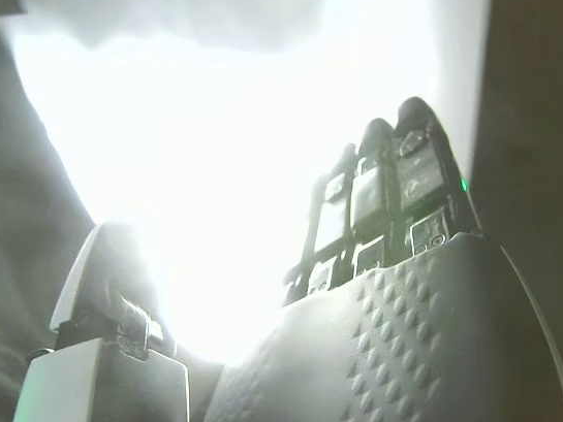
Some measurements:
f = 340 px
Comparing the surface at <514, 73> with the surface at <528, 227>, the object at greater depth is the surface at <528, 227>.
Looking at the surface at <8, 363> and the surface at <507, 73>, the one further back is the surface at <8, 363>.
The camera is separated from the surface at <549, 193> by 28.6 centimeters.
Relative to the camera, the surface at <512, 49> sits at a depth of 25.5 centimeters.
The depth of the surface at <520, 116> is 27.1 centimeters.
A string stretched from the surface at <514, 73> to the surface at <520, 116> would measure 3.5 centimeters.
